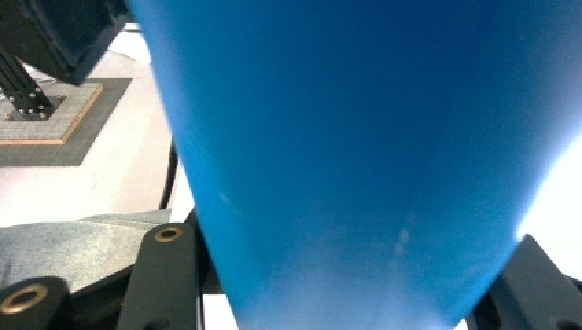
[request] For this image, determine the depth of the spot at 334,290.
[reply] 64 millimetres or so.
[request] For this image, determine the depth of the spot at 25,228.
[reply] 317 millimetres or so.
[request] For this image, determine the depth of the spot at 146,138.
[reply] 1167 millimetres or so.
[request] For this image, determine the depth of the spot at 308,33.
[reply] 34 millimetres or so.
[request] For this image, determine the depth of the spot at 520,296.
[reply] 58 millimetres or so.
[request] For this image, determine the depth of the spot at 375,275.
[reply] 60 millimetres or so.
